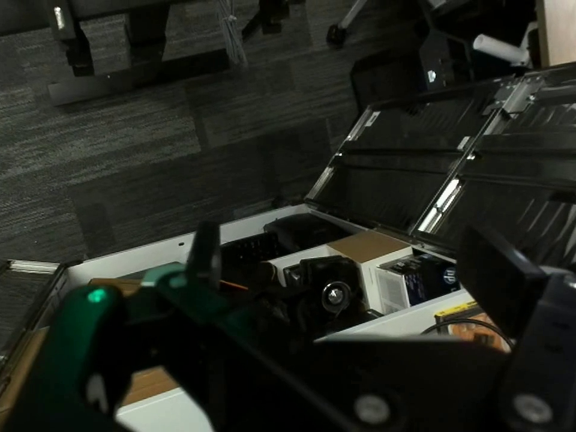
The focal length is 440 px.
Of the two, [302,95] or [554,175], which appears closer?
[554,175]

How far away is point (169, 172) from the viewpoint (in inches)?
63.36

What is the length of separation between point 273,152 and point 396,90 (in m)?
0.50

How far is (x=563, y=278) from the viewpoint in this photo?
123 millimetres

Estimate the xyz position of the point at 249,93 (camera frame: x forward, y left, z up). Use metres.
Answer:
(1.641, 0.144, 0.457)

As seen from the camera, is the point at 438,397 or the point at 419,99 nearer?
the point at 438,397

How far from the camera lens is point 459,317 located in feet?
2.19

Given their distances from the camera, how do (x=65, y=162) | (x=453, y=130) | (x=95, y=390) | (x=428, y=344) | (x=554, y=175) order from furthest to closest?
(x=65, y=162)
(x=453, y=130)
(x=554, y=175)
(x=428, y=344)
(x=95, y=390)

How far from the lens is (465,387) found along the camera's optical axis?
85 mm

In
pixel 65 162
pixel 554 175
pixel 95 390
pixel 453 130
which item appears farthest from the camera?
pixel 65 162

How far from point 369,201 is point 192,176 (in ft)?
2.50

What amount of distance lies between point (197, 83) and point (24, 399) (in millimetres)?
1630

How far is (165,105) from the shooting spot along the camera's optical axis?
1.58 metres

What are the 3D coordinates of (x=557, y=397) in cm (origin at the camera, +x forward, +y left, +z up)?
(7.3, -4.2, -2.9)

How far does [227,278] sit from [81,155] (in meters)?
0.92

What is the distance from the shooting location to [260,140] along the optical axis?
1.66m

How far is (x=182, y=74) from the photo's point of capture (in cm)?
154.7

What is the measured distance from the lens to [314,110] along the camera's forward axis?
1.71m

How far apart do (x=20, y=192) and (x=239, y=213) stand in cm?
82.0

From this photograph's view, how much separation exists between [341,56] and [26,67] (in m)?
1.16

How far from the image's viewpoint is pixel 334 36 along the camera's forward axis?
1.66m

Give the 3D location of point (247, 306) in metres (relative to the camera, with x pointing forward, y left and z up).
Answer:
(0.096, 0.009, -0.020)

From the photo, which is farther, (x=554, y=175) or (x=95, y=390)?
(x=554, y=175)
